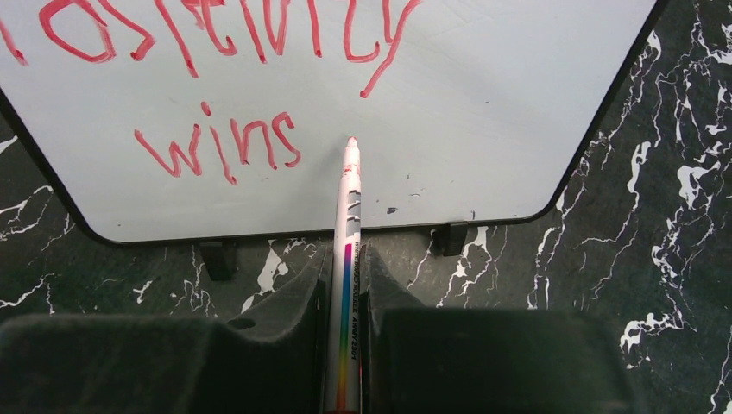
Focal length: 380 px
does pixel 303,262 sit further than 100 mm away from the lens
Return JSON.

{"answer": true}

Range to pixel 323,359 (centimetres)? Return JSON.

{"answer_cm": 10.2}

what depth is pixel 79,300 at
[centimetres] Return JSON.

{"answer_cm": 23.9}

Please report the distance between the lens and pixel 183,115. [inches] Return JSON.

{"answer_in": 6.9}

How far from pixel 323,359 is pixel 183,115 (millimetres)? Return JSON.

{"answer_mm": 135}

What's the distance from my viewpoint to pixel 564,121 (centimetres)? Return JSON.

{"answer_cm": 20.8}

